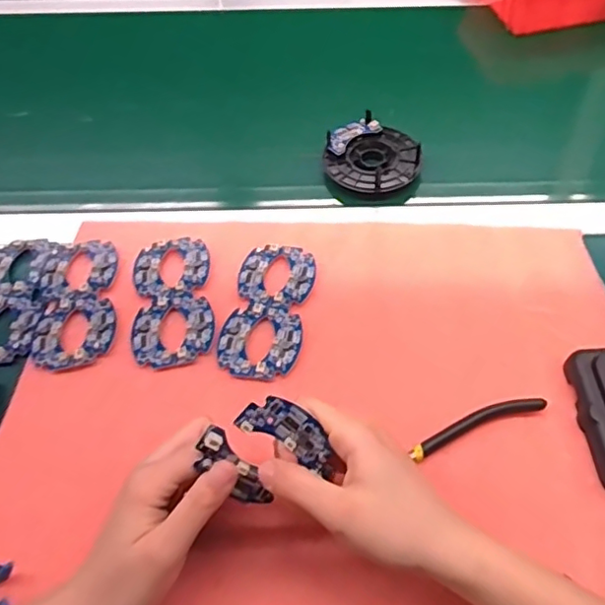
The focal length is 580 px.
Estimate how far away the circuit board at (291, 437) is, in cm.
34.4
